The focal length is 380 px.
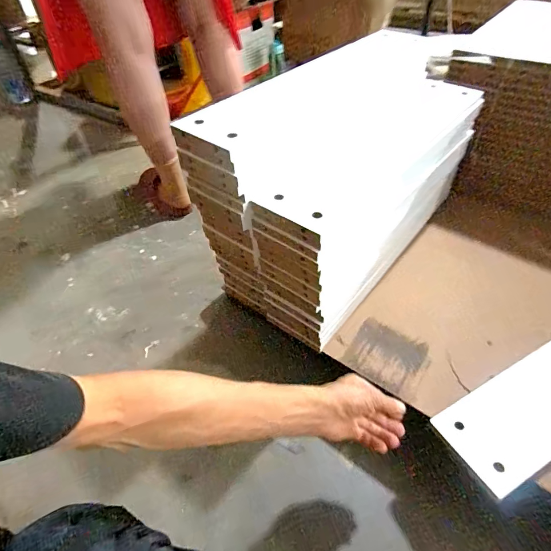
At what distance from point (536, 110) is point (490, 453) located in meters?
0.662

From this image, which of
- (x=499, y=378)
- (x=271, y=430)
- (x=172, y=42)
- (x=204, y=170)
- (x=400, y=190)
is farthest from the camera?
(x=172, y=42)

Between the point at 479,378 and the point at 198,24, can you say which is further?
the point at 198,24

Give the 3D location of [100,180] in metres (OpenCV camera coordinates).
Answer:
(-0.606, -0.327, 1.299)

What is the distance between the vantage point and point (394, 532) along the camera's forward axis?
56.6cm

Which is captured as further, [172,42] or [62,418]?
[172,42]

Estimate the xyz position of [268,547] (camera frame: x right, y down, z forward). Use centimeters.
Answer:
(-0.9, 39.2, 54.2)

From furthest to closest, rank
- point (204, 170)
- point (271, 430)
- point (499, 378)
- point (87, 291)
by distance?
point (87, 291), point (499, 378), point (204, 170), point (271, 430)

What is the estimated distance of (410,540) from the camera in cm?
55.5

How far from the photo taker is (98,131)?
5.248ft

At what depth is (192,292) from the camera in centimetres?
91.6

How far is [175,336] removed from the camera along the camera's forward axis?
826 millimetres

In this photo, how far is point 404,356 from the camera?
2.049ft

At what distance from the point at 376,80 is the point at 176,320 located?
2.096ft

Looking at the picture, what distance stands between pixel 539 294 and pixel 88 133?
1.699m

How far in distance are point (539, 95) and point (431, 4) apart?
1881mm

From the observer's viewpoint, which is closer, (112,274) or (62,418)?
(62,418)

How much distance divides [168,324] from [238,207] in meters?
0.432

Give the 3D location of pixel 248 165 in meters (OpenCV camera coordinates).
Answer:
(-0.035, -0.142, 0.484)

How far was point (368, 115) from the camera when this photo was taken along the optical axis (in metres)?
0.659

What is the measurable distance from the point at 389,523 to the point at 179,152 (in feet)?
2.074

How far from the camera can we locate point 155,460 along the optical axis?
2.123 ft

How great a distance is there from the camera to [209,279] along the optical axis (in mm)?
955
